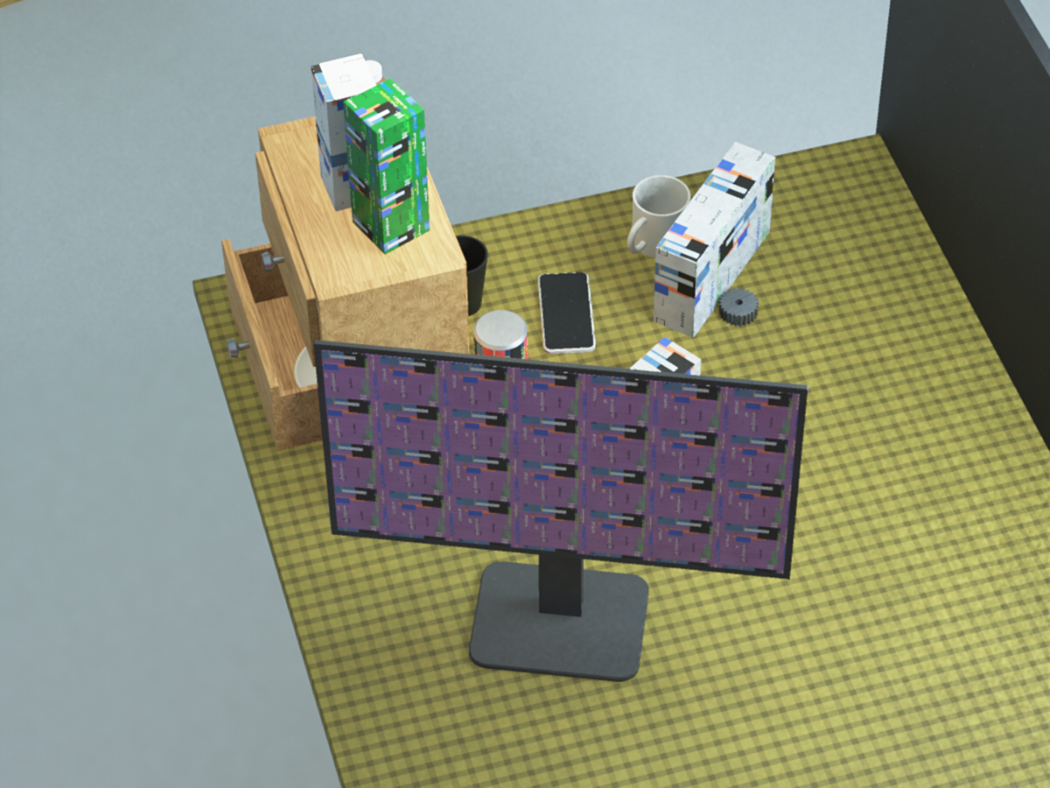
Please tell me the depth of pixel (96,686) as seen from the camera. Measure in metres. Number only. 4.78
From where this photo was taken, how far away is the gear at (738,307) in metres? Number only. 4.15
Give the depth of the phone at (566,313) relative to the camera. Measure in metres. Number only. 4.16
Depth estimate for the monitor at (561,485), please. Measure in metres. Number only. 3.59
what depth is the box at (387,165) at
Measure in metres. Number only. 3.70
